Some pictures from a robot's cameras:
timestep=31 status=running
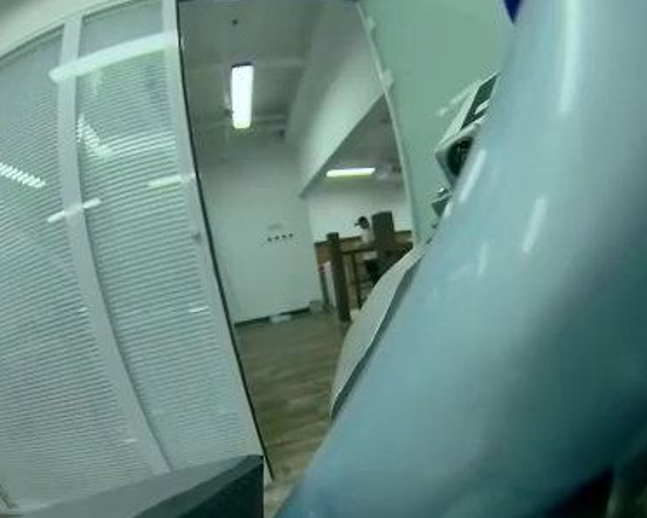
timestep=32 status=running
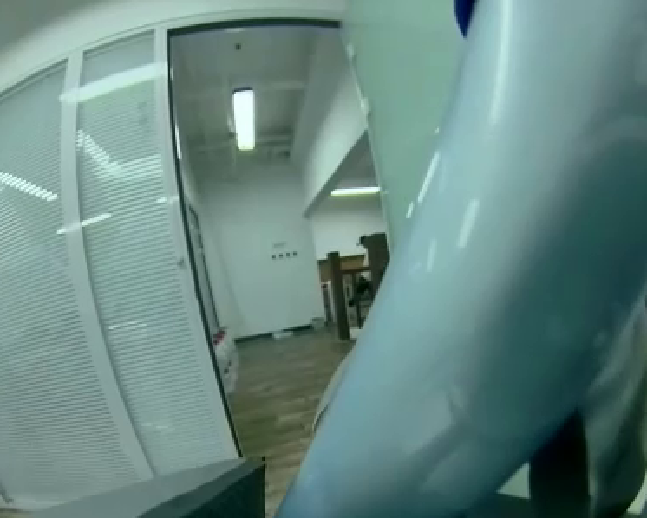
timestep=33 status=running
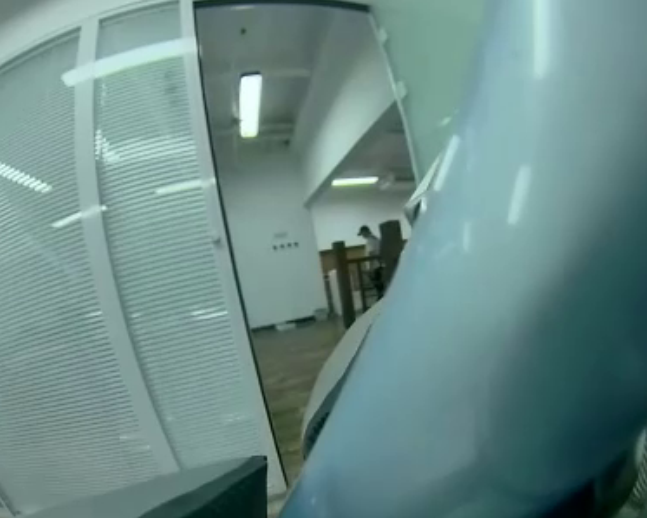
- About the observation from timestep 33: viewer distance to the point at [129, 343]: 2.6 feet
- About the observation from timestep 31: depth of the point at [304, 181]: 15.3 feet
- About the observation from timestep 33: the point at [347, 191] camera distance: 18.3 feet
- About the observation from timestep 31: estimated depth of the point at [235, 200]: 15.2 feet
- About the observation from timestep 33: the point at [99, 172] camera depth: 2.7 feet
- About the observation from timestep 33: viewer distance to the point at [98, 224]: 2.6 feet
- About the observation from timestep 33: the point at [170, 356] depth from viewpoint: 2.8 feet
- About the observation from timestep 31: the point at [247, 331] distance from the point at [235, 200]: 7.8 feet
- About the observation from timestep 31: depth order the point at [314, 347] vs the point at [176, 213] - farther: The point at [314, 347]
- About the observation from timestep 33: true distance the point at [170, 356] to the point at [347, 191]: 16.9 feet
